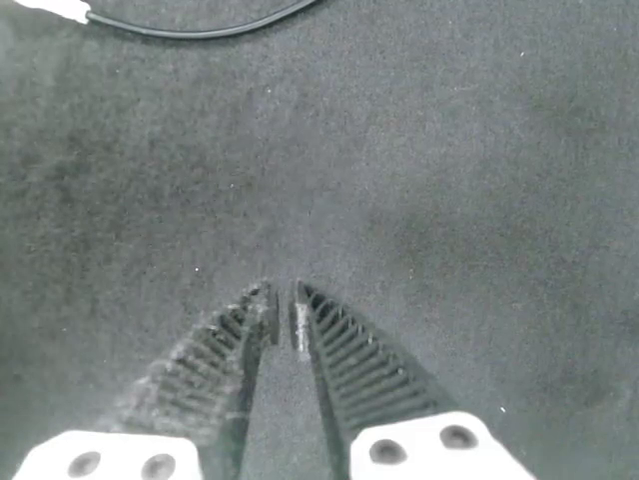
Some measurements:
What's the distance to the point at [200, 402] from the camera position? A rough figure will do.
9 centimeters

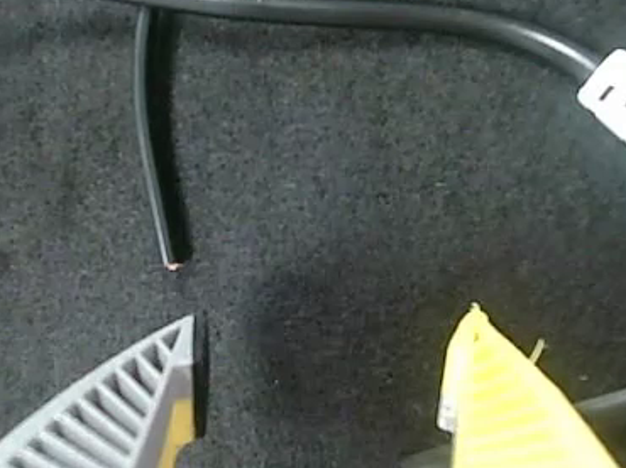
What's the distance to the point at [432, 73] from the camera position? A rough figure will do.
13 centimeters

